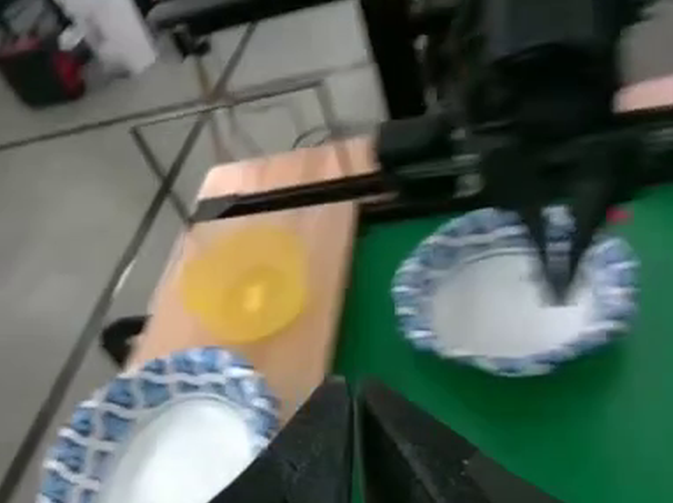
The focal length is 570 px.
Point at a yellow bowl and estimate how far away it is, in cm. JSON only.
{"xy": [244, 280], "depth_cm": 56.4}
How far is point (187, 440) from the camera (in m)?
0.423
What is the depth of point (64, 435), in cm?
41.9
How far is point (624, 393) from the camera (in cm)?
41.4
